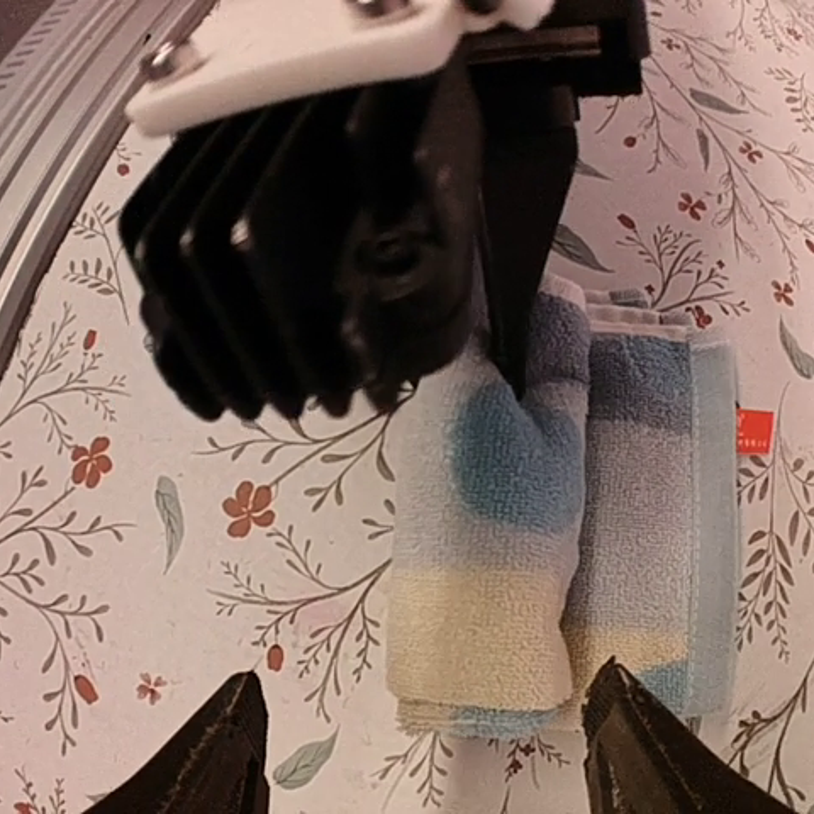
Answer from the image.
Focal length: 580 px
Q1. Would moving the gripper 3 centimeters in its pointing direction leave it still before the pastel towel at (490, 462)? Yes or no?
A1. yes

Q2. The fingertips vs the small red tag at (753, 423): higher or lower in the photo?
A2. The fingertips are lower in the photo.

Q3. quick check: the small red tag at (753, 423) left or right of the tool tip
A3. Looks like right.

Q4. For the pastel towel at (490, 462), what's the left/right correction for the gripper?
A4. 16 millimeters right, roughly.

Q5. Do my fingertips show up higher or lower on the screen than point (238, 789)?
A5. The fingertips are higher in the 2D image.

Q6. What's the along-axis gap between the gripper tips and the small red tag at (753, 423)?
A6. That'd be 106 millimeters.

